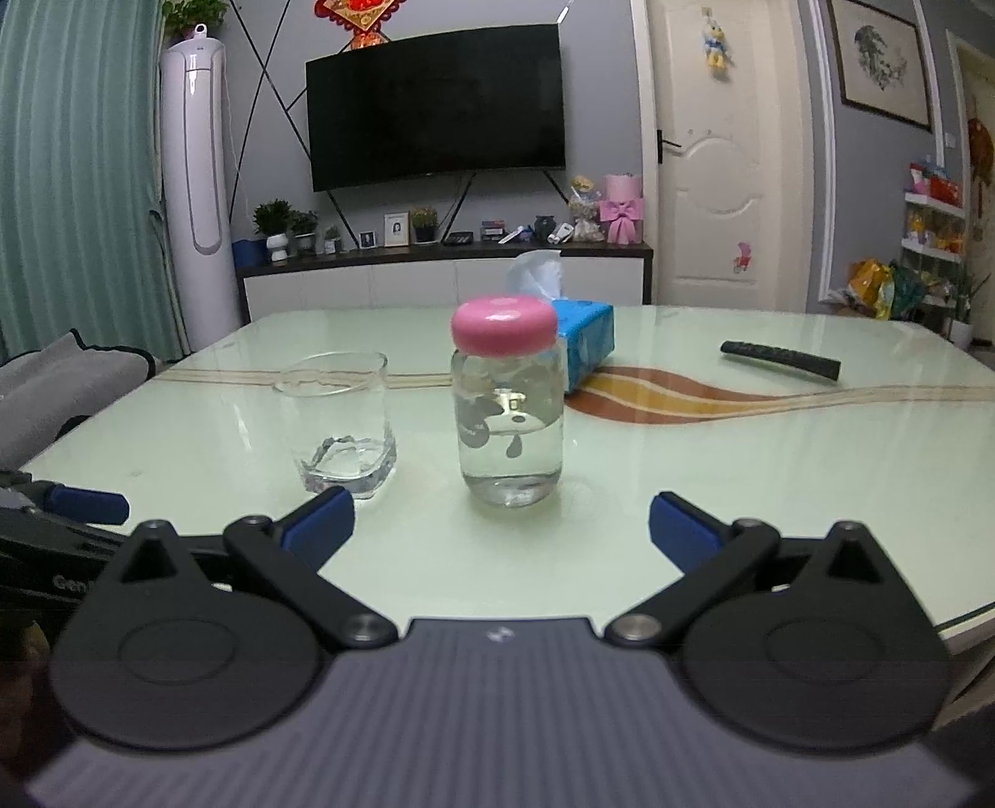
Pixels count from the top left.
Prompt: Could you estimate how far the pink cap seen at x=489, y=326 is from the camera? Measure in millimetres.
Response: Approx. 259 mm

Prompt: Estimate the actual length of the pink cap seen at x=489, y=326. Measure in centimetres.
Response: Approx. 6.2 cm

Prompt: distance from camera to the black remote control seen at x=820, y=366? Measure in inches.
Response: Approx. 18.5 in

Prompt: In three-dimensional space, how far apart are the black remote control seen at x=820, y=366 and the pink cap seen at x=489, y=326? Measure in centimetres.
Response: Approx. 45.1 cm

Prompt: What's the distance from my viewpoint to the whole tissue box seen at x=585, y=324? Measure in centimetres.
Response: Approx. 46.5 cm

